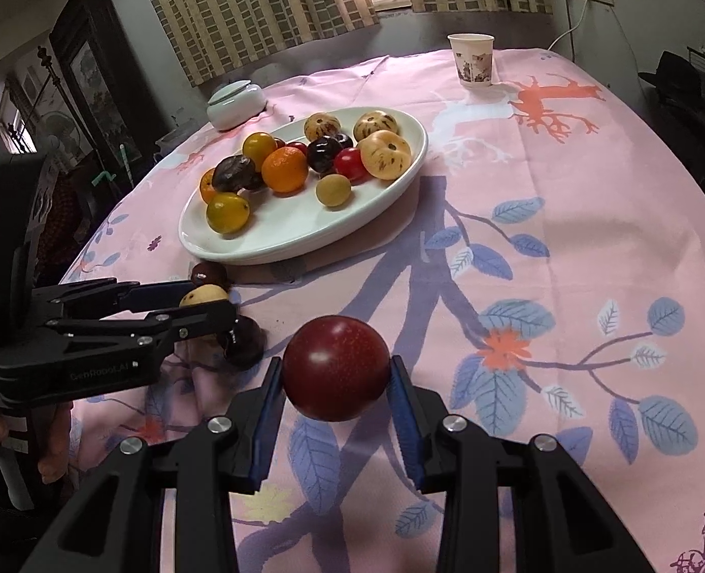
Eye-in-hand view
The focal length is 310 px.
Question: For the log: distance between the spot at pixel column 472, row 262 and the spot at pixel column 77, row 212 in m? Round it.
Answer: Approximately 2.25 m

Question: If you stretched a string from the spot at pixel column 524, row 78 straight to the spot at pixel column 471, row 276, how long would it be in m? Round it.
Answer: Approximately 0.42 m

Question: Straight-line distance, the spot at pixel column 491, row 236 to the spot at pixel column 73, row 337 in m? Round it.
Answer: Approximately 0.24 m

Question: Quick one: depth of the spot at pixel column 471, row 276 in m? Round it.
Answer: Approximately 0.18 m

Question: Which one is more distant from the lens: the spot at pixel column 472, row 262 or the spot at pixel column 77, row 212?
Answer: The spot at pixel column 77, row 212

